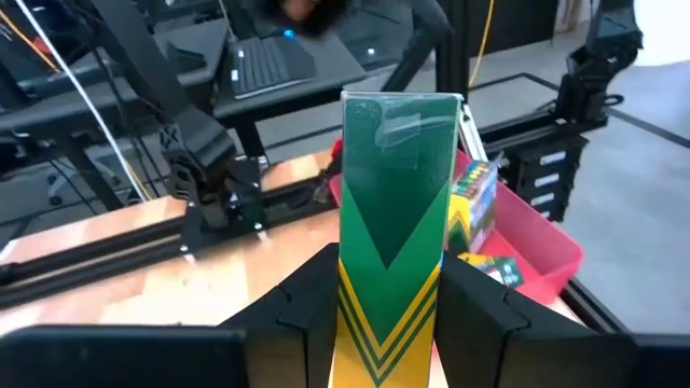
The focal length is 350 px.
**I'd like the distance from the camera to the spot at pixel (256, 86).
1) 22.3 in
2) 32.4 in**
2) 32.4 in

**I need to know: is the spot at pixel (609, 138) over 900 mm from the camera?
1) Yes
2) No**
1) Yes

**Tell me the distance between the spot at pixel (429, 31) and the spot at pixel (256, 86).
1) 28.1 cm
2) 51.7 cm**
2) 51.7 cm

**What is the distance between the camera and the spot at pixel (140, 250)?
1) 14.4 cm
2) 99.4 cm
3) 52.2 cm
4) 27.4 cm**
3) 52.2 cm

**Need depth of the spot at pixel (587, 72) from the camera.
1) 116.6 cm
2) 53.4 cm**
2) 53.4 cm

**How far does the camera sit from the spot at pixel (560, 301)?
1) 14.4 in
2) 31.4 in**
1) 14.4 in

